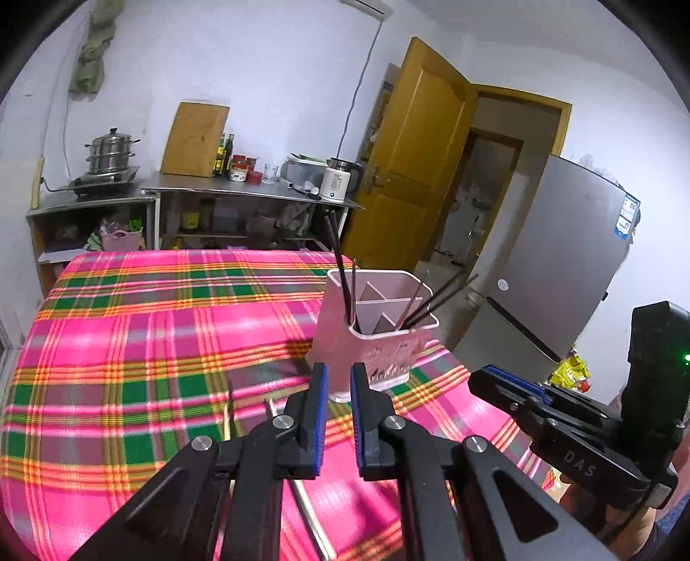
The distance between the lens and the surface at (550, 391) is 0.147 meters.
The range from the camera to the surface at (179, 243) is 1.357 meters.
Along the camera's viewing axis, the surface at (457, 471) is 0.061 meters out.
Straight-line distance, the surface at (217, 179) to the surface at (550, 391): 1.577 meters.
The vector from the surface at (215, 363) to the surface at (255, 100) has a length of 1.579 meters.
